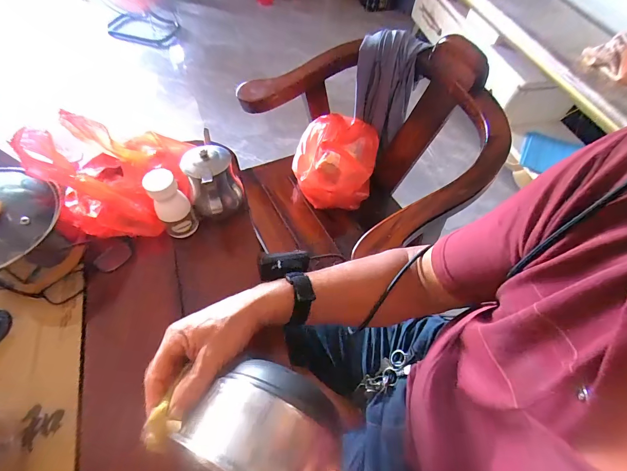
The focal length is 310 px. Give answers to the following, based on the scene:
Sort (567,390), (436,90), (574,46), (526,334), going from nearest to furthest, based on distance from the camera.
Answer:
(567,390) < (526,334) < (436,90) < (574,46)

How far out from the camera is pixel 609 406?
0.212 metres

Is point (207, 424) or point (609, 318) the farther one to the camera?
point (207, 424)

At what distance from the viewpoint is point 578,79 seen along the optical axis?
3.271 feet

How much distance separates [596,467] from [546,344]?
3.18 inches

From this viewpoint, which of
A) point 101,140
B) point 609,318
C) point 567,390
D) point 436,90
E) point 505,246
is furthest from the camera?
point 436,90

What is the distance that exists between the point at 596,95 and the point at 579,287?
1.159 metres

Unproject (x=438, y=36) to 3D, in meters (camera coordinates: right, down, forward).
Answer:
(0.581, -0.923, 1.445)

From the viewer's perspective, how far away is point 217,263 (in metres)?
0.547

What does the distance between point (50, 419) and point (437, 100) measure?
0.848 m

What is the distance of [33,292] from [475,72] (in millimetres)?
803

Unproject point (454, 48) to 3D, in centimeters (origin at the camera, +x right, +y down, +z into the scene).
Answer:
(28.0, -37.3, 62.0)

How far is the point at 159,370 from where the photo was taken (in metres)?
0.304

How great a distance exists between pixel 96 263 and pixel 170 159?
0.632 feet

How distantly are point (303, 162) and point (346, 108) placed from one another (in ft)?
2.482

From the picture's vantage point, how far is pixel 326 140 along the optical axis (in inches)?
29.94

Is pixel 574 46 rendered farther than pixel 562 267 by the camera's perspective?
Yes

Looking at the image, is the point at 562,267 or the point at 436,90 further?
the point at 436,90

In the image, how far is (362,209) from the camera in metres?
0.887

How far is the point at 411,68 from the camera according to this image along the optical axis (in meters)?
0.705

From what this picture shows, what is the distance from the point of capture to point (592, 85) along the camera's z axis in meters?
0.992

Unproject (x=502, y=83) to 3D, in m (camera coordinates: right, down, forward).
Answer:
(0.699, -0.561, 1.149)

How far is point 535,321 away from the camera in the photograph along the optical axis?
10.12 inches
